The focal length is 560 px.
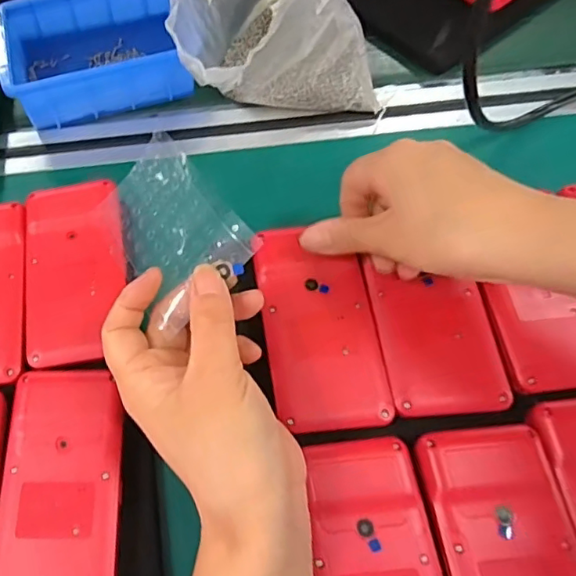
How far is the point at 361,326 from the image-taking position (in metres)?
0.333

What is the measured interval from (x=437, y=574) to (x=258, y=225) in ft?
0.766

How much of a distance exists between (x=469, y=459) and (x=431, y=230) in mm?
119

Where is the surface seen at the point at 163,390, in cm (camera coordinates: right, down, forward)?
(-5.7, 4.5, 24.8)

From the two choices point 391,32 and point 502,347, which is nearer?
point 502,347

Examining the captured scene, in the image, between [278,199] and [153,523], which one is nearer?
[153,523]

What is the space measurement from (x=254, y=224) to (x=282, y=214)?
0.024 meters

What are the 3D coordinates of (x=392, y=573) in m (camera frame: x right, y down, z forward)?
(0.044, 0.130, 0.287)

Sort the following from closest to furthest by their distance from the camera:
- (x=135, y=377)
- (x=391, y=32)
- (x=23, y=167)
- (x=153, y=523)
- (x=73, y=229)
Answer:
(x=135, y=377) → (x=153, y=523) → (x=73, y=229) → (x=23, y=167) → (x=391, y=32)

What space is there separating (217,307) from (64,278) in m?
0.125

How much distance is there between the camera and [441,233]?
0.277 meters

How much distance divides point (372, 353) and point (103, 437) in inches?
6.08

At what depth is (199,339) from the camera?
0.249 metres

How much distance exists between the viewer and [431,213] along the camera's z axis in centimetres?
27.6

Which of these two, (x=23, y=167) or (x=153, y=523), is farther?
(x=23, y=167)

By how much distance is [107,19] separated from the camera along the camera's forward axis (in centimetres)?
42.1

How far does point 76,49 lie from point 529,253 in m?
0.373

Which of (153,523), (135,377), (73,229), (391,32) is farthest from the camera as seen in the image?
(391,32)

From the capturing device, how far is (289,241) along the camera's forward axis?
346 mm

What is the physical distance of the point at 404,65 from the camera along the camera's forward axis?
1.459 feet

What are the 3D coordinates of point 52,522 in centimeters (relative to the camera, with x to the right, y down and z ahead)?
(-12.1, 11.8, 27.7)

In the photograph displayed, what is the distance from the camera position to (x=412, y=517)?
0.980 feet

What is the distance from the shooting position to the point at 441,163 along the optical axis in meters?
0.281
